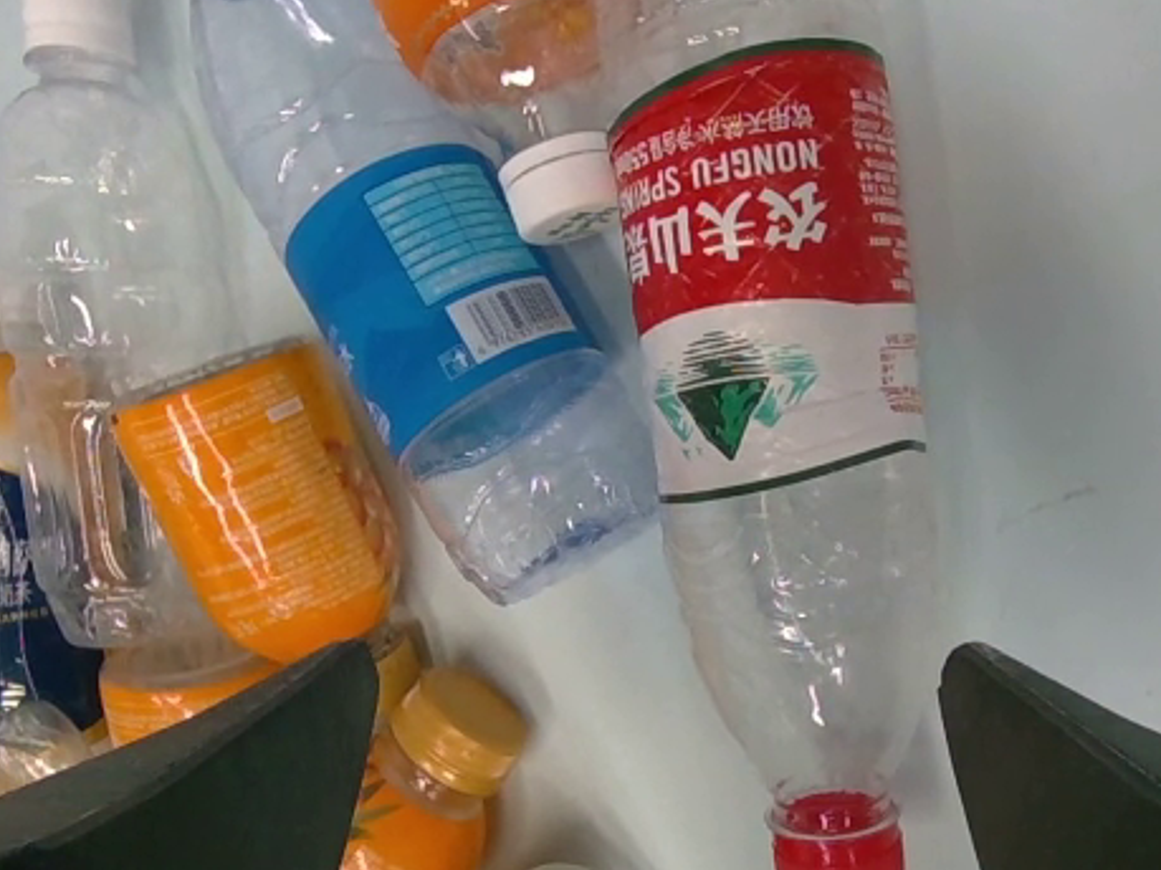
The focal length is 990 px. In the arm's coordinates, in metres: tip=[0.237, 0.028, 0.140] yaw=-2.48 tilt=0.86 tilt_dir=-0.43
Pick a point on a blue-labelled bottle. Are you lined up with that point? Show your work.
Blue-labelled bottle: at (509, 423)
Spot straight below the gripper: (813, 579)
Gap right in the picture ≈ -0.075 m
Gap up in the picture ≈ 0.032 m
Picture right, in the arm's axes = (cos(yaw), sin(yaw)) = (cos(-2.48), sin(-2.48)) = (-0.789, -0.614)
Picture up, in the arm's axes = (-sin(yaw), cos(yaw)) = (0.614, -0.789)
Move = gap right · picture right + gap up · picture up = -0.075 · (-0.789, -0.614) + 0.032 · (0.614, -0.789) = (0.079, 0.021) m
New position = tip + move = (0.237, 0.028) + (0.079, 0.021) = (0.316, 0.049) m
Distance to move = √(0.079² + 0.021²) = 0.082 m
Lined up (within 0.02 m)? 0.082 ≥ 0.02, so no
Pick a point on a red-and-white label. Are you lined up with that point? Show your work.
Red-and-white label: at (757, 168)
Spot straight below the gripper: (813, 579)
Gap right in the picture ≈ -0.010 m
Gap up in the picture ≈ 0.082 m
Picture right, in the arm's axes = (cos(yaw), sin(yaw)) = (cos(-2.48), sin(-2.48)) = (-0.789, -0.614)
Picture up, in the arm's axes = (-sin(yaw), cos(yaw)) = (0.614, -0.789)
Move = gap right · picture right + gap up · picture up = -0.010 · (-0.789, -0.614) + 0.082 · (0.614, -0.789) = (0.058, -0.059) m
New position = tip + move = (0.237, 0.028) + (0.058, -0.059) = (0.295, -0.031) m
Distance to move = √(0.058² + (-0.059)²) = 0.083 m
Lined up (within 0.02 m)? 0.083 ≥ 0.02, so no
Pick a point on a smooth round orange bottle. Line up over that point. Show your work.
Smooth round orange bottle: at (446, 749)
Spot straight below the gripper: (813, 579)
Gap right in the picture ≈ -0.116 m
Gap up in the picture ≈ -0.063 m
Picture right, in the arm's axes = (cos(yaw), sin(yaw)) = (cos(-2.48), sin(-2.48)) = (-0.789, -0.614)
Picture up, in the arm's axes = (-sin(yaw), cos(yaw)) = (0.614, -0.789)
Move = gap right · picture right + gap up · picture up = -0.116 · (-0.789, -0.614) + (-0.063) · (0.614, -0.789) = (0.053, 0.121) m
New position = tip + move = (0.237, 0.028) + (0.053, 0.121) = (0.290, 0.149) m
Distance to move = √(0.053² + 0.121²) = 0.132 m
Lined up before moving (within 0.02 m)? 0.132 ≥ 0.02, so no
